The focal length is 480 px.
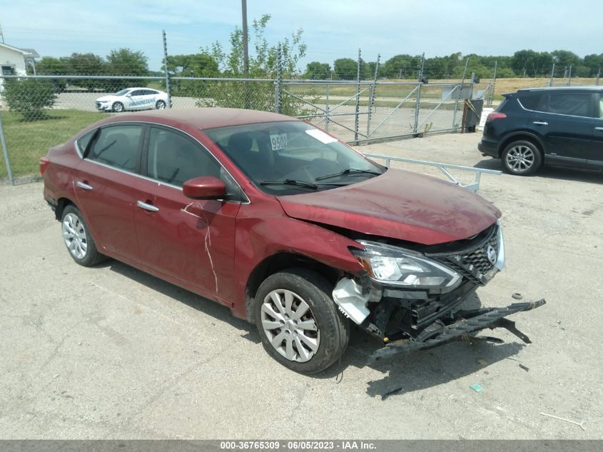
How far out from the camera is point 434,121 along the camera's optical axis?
19.6 meters

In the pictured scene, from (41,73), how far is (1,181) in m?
29.1

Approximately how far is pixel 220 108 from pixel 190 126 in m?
1.02

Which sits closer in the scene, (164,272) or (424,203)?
(424,203)

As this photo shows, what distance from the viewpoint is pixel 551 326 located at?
3.99 meters

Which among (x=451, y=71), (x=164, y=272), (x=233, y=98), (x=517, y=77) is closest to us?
(x=164, y=272)

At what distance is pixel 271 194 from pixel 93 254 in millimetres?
2568

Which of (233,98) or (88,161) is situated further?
(233,98)

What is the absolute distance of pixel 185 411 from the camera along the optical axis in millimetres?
2975

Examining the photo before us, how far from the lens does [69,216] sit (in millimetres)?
5086

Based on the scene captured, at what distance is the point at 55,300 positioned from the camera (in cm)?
444

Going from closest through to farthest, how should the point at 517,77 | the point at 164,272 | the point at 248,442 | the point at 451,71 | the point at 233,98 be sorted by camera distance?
the point at 248,442
the point at 164,272
the point at 233,98
the point at 451,71
the point at 517,77

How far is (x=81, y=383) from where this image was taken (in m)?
3.25

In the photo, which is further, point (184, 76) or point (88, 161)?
point (184, 76)

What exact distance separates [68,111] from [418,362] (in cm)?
1580

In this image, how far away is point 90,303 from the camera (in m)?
4.38

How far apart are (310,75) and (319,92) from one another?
62cm

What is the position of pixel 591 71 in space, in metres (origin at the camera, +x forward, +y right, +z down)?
(39.81, 24.13, -12.87)

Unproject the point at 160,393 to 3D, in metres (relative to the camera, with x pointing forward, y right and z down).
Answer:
(3.14, -0.92, 1.10)

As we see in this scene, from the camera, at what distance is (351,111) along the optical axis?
2298 cm

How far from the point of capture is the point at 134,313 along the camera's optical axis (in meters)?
4.20

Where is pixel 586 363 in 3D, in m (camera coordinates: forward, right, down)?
(3.47, 2.07, 1.00)

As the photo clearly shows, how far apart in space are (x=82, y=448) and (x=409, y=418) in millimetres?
1900
